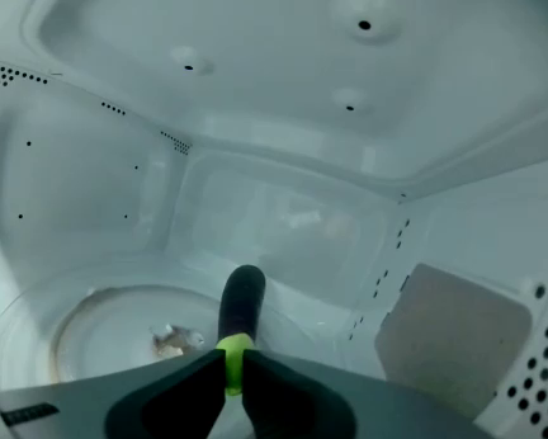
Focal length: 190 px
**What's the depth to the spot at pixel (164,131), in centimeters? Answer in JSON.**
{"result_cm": 20.8}

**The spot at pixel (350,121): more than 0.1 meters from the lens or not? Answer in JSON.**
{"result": true}

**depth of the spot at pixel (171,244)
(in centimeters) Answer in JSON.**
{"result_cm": 25.7}

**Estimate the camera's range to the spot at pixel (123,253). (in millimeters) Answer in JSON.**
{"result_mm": 192}

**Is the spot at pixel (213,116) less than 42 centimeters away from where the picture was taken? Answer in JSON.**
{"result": true}

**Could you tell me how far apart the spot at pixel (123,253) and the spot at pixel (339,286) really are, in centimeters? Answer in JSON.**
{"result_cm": 27.1}

